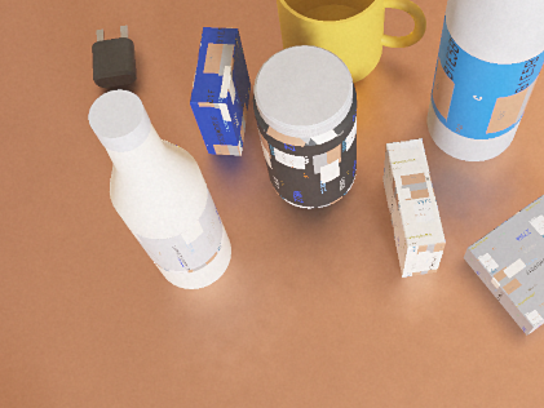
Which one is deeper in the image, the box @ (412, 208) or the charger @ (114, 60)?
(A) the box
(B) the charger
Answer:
B
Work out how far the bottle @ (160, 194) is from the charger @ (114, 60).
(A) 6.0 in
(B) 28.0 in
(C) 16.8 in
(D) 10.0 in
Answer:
D
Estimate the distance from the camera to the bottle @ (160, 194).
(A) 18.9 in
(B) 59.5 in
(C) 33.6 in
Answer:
A
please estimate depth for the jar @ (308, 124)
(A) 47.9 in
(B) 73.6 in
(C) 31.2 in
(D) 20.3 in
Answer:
D
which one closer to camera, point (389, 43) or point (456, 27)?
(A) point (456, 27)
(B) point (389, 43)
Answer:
A
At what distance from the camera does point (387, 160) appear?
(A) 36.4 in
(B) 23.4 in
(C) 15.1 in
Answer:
B
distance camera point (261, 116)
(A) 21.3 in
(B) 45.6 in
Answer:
A
